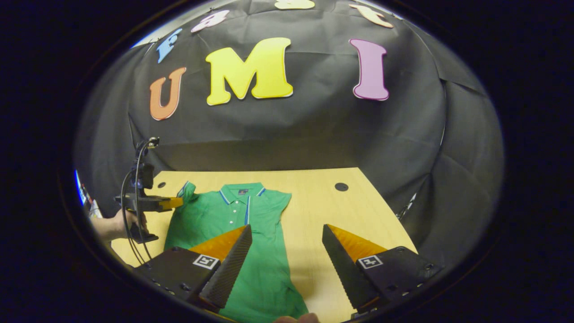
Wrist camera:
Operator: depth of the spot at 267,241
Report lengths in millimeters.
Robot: I'd estimate 314 mm.
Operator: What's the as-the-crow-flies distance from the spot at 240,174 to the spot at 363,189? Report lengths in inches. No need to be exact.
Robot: Roughly 21 in.
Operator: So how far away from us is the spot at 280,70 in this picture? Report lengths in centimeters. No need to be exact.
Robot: Approximately 39 cm.
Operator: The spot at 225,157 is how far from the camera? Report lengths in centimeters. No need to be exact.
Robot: Looks like 59 cm.
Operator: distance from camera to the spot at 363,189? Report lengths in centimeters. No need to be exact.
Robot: It's 50 cm away.
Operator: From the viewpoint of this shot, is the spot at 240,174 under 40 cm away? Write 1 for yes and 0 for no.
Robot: 0
